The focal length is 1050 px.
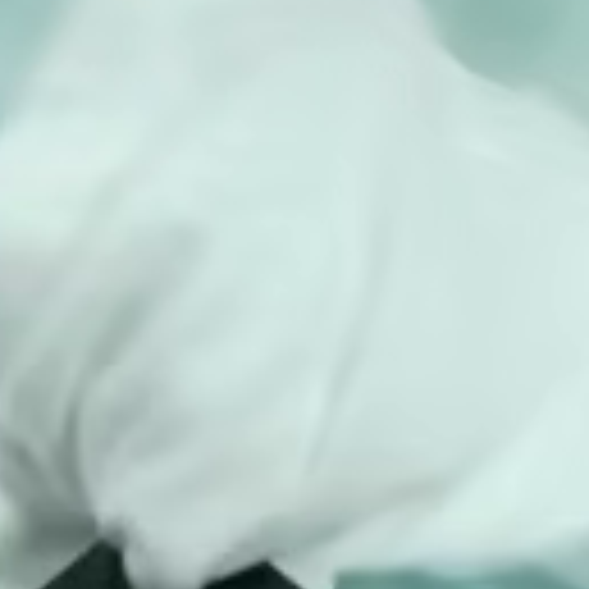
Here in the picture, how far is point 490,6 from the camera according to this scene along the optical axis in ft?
1.536

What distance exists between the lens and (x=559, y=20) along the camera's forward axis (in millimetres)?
462

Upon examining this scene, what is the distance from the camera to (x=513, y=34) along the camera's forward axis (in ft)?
1.520

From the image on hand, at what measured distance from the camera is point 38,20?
502 mm

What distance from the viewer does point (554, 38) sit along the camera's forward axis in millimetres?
460

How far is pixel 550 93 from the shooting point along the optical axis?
1.488ft

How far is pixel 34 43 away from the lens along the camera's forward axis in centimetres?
49.9

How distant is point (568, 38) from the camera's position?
459 millimetres
